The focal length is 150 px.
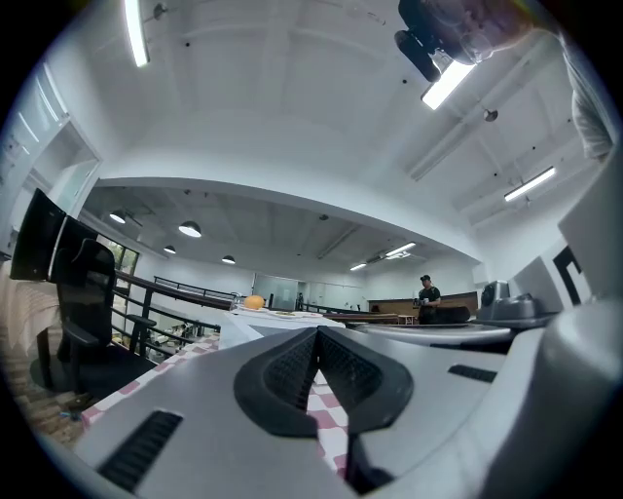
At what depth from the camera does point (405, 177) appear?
230.6 cm

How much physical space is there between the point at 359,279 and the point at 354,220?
16.001 feet

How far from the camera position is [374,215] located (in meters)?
1.755

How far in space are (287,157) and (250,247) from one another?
459.1 cm

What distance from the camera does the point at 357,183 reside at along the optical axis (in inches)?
74.45

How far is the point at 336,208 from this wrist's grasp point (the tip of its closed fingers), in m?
1.665

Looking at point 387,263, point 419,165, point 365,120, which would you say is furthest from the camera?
point 387,263

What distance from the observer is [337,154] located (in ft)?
6.538

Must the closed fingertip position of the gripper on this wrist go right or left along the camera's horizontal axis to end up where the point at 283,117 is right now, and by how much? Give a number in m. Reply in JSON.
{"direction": "left", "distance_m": 0.502}

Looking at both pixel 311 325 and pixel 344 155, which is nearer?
pixel 311 325

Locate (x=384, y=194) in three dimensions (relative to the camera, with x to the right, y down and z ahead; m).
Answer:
(1.050, -0.874, 1.985)

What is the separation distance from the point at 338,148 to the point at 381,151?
80.3 centimetres

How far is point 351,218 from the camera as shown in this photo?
1811 mm

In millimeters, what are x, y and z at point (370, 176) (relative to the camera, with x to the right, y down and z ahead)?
(876, -1173, 2036)

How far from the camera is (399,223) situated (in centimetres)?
185.6

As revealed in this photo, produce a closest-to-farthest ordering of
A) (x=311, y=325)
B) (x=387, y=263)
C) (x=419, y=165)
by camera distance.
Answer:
(x=311, y=325), (x=419, y=165), (x=387, y=263)

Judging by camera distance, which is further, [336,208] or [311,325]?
[336,208]

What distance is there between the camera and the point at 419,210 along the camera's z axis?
215.4cm

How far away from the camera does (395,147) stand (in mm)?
2005

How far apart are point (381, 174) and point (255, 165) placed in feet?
6.263

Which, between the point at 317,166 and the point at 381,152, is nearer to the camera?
the point at 317,166

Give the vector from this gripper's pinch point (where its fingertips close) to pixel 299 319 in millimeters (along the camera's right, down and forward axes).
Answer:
(-64, 212, 452)

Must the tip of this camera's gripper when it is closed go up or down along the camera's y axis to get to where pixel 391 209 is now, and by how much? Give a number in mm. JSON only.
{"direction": "up", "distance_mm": 685}

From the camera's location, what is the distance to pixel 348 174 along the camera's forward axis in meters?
1.901

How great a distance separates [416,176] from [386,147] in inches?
31.16

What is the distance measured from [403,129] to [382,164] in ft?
2.269

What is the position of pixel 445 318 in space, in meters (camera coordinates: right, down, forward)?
(1.121, 0.554, 0.942)
